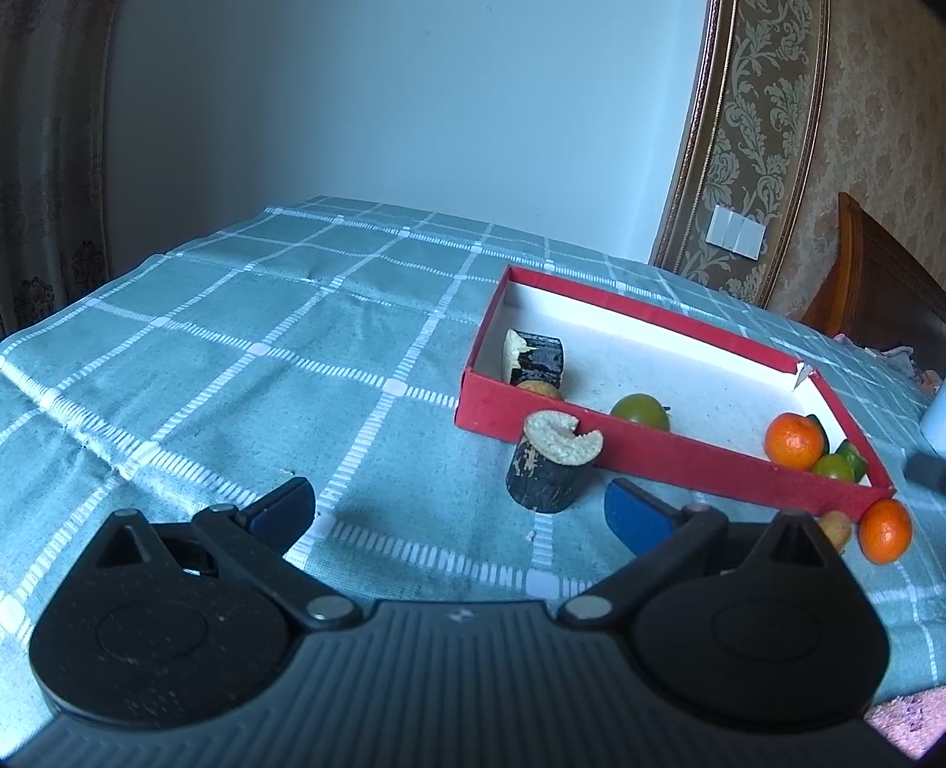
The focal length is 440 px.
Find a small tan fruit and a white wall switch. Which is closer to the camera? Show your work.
Small tan fruit: at (540, 389), depth ≈ 21.7 cm
White wall switch: at (736, 231), depth ≈ 82.8 cm
Depths: 21.7 < 82.8
Closer to the camera: small tan fruit
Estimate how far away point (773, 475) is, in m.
0.193
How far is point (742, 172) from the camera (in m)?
0.758
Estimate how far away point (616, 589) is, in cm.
6.5
